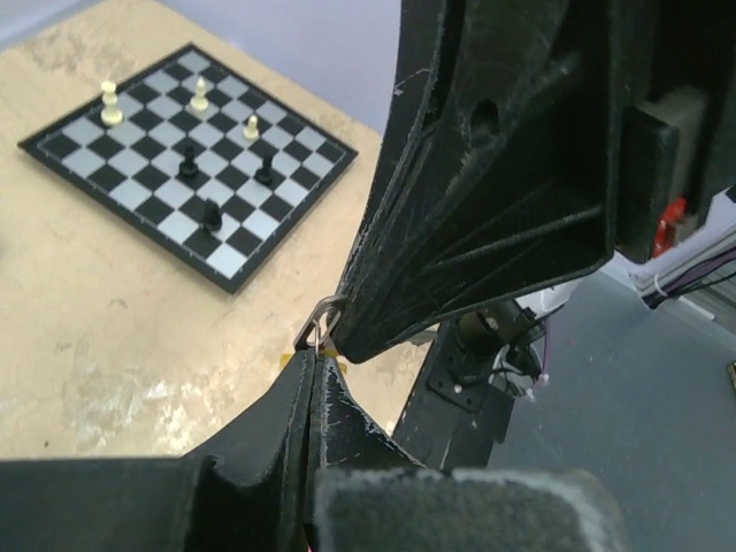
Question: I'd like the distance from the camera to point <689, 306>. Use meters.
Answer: Estimated at 0.850 m.

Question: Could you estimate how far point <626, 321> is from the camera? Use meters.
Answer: About 0.780 m from the camera.

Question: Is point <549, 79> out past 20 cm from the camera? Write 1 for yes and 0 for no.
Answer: 0

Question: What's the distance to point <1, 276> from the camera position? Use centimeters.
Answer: Around 49.7 cm.

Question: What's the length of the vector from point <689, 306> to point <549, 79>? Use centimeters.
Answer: About 91.0 cm apart.

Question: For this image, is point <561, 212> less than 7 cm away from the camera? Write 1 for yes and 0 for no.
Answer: 0

